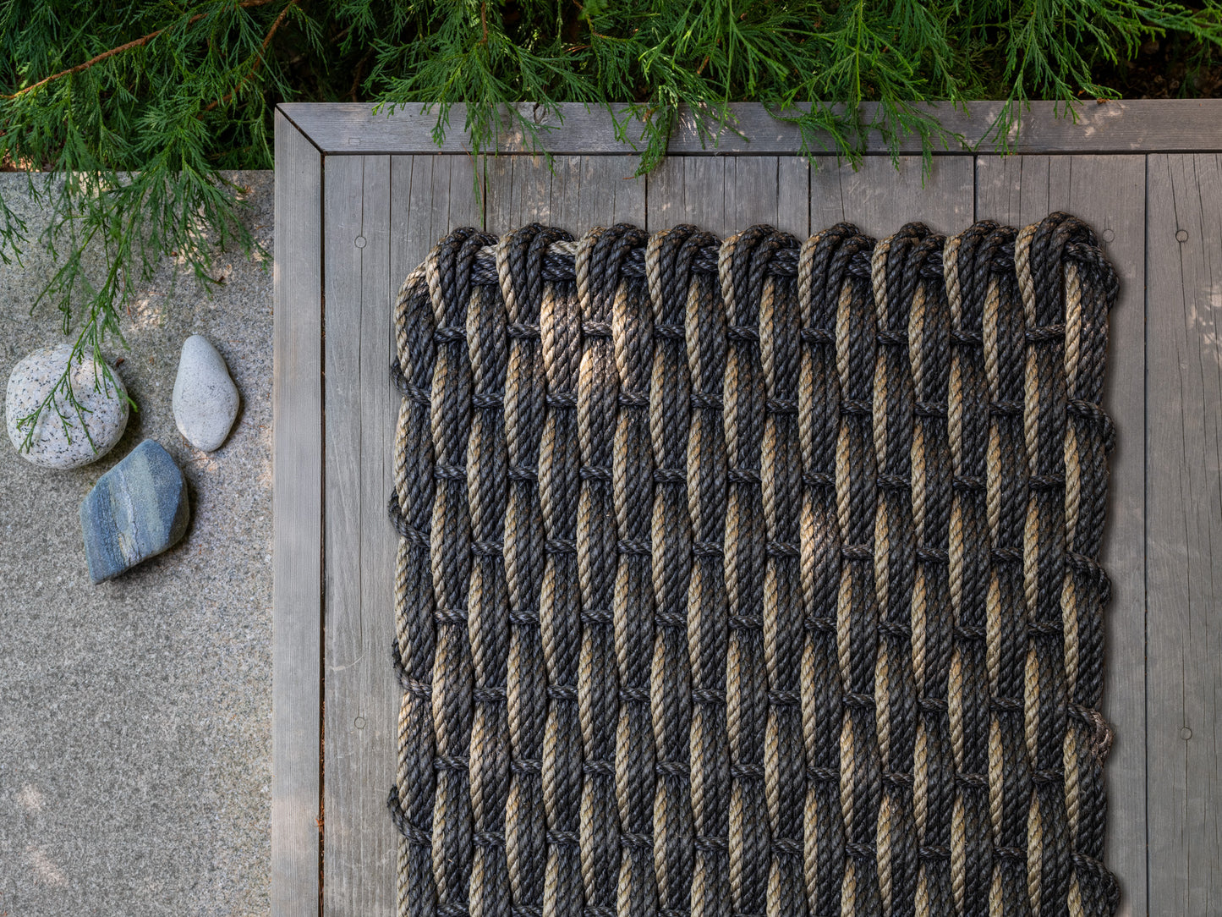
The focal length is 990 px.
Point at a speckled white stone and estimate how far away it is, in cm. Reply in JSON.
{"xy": [203, 395], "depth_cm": 95.0}
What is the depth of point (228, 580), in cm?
97.3
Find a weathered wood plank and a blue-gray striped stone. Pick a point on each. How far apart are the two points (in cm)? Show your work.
Weathered wood plank: at (730, 194), depth ≈ 83.9 cm
Blue-gray striped stone: at (134, 511), depth ≈ 94.4 cm
Difference in the image plane ≈ 61.9 cm
Depth difference = 94.4 - 83.9 = 10.5 cm
Total distance = √(difference in the image plane² + depth difference²) = √(61.9² + 10.5²) = 62.8 cm
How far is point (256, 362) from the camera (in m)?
0.973
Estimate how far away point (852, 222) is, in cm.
84.2
